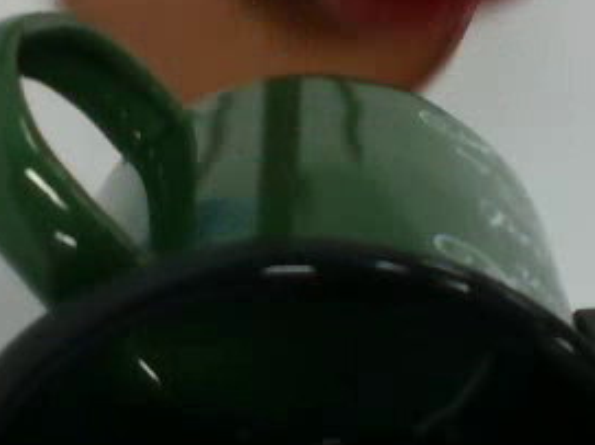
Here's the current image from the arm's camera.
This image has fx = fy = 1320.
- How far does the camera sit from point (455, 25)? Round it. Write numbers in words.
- forty-five centimetres
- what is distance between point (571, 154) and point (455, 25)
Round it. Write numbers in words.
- six centimetres
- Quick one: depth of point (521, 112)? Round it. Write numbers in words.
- forty-six centimetres
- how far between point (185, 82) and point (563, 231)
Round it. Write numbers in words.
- fourteen centimetres
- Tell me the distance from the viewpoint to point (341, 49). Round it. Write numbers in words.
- forty-five centimetres
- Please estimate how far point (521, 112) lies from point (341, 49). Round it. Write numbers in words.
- seven centimetres
